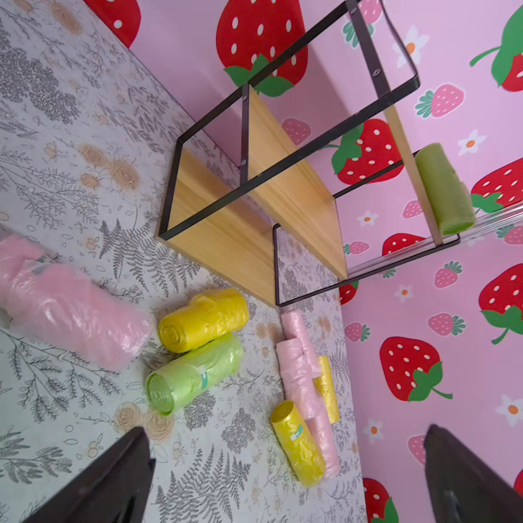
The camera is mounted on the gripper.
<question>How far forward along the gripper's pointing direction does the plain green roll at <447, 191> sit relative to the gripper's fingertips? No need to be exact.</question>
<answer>0.36 meters</answer>
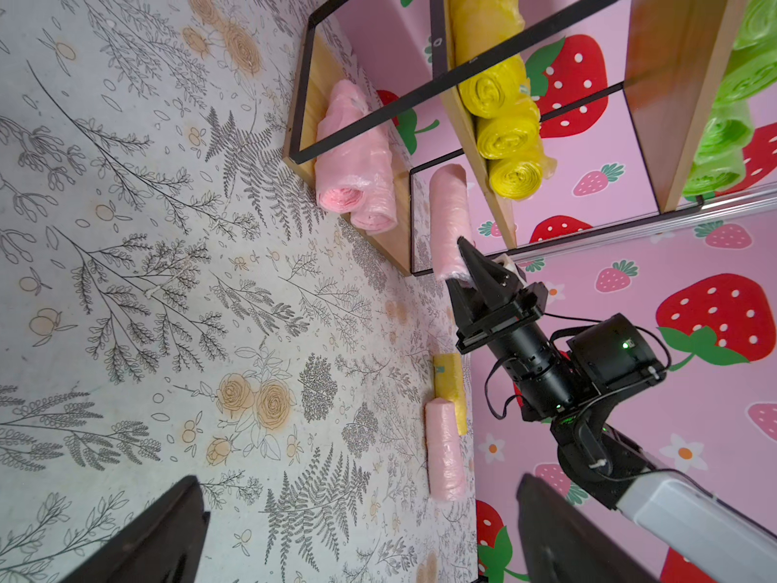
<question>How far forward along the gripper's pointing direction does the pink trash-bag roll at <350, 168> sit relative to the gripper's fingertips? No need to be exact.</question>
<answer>0.30 meters</answer>
